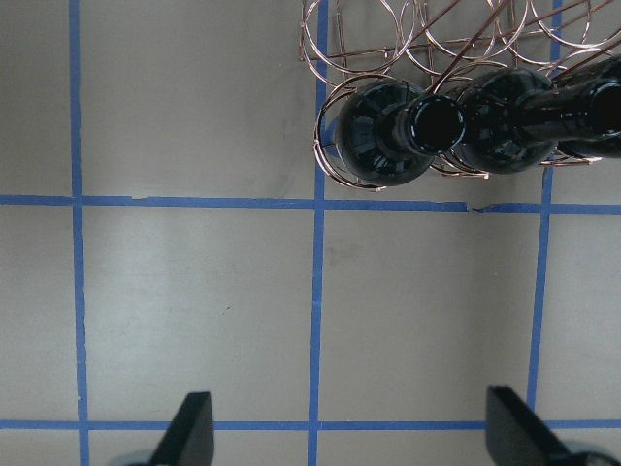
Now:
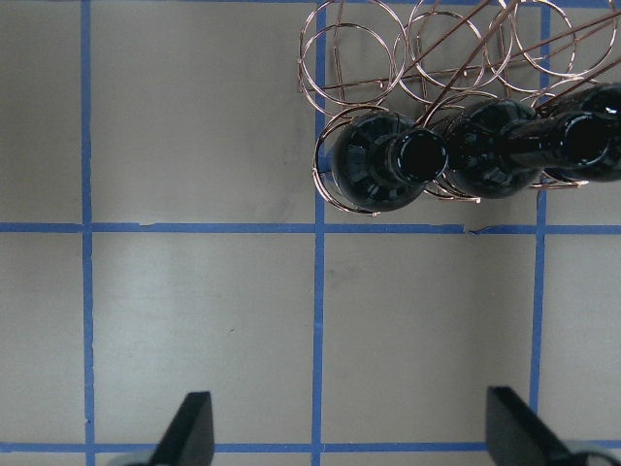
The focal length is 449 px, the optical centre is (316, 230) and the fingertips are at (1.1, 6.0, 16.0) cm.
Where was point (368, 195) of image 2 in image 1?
[373, 168]
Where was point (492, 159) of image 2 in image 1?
[505, 132]
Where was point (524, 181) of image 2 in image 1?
[537, 155]
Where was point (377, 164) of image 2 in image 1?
[385, 135]
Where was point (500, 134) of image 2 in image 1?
[515, 105]
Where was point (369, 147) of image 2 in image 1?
[376, 116]
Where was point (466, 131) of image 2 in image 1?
[477, 102]
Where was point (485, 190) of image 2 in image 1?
[495, 165]
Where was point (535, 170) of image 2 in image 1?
[550, 143]
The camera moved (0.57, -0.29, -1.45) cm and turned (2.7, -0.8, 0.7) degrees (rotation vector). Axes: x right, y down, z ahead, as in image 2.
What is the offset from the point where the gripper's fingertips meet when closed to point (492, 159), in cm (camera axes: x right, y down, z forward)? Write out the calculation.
In image 1: (505, 132)
Lens distortion: small
With the camera's turn undone = (505, 132) rotated by (-2.7, 0.8, -0.7) degrees = (510, 151)
Disparity in x = 510 − 492 = 18 px
Pixels from centre = 510 − 316 = 194 px
Depth = (focal length × move right − pixels from centre × move ahead) / disparity = (449 × 0.57 − 194 × (-1.45)) / 18 = (255.93 − (-281.3)) / 18 = 537.23 / 18 = 29.8 cm
Right of the camera = (x − centre x) × depth / focal length = (492 − 316) × 29.8 / 449 = 11.7 cm
Down from the camera = (y − centre y) × depth / focal length = (159 − 230) × 29.8 / 449 = -4.7 cm
Offset = (right, down, depth) − fingertips = (11.7, -4.7, 29.8) − (1.1, 6.0, 16.0) = (10.6, -10.7, 13.8) cm
Between the fingers? no
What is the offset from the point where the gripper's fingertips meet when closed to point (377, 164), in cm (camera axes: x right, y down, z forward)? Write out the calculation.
In image 1: (385, 135)
Lens distortion: small
With the camera's turn undone = (385, 135) rotated by (-2.7, 0.8, -0.7) degrees = (390, 156)
Disparity in x = 390 − 377 = 13 px
Pixels from centre = 390 − 316 = 74 px
Depth = (focal length × move right − pixels from centre × move ahead) / disparity = (449 × 0.57 − 74 × (-1.45)) / 13 = (255.93 − (-107.3)) / 13 = 363.23 / 13 = 27.9 cm
Right of the camera = (x − centre x) × depth / focal length = (377 − 316) × 27.9 / 449 = 3.8 cm
Down from the camera = (y − centre y) × depth / focal length = (164 − 230) × 27.9 / 449 = -4.1 cm
Offset = (right, down, depth) − fingertips = (3.8, -4.1, 27.9) − (1.1, 6.0, 16.0) = (2.7, -10.1, 11.9) cm
Between the fingers? no
